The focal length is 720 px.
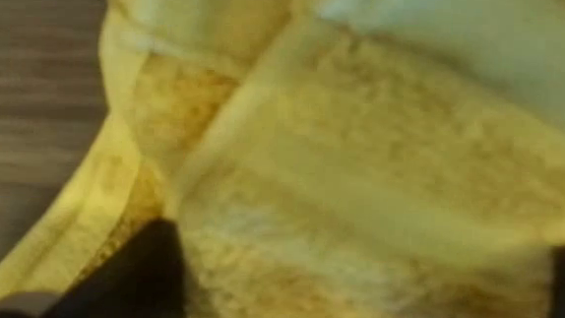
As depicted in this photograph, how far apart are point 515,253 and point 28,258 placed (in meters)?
0.093

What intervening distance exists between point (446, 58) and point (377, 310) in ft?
0.161

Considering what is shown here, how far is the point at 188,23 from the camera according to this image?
0.114m

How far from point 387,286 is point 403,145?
0.092 feet

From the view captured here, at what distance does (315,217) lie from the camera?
0.417ft

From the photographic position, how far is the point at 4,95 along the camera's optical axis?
0.133 meters

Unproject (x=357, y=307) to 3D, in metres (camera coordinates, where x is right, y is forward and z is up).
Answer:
(0.014, 0.135, -0.027)

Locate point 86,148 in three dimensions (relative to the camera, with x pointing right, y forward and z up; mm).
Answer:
(-38, 136, 2)

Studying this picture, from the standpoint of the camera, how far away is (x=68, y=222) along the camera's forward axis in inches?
5.51

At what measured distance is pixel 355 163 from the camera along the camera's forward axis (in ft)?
0.405

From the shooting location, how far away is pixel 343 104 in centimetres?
11.8

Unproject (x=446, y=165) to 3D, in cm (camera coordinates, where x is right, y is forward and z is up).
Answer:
(2.7, 12.2, -0.1)

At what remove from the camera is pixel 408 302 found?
0.442 feet

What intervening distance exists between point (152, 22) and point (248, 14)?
16 mm

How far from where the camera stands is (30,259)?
14.5 cm

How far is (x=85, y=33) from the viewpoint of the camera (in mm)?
122

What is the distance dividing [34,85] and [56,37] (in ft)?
0.038

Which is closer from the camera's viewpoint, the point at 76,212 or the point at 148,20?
the point at 148,20

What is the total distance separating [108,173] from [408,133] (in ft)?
0.182
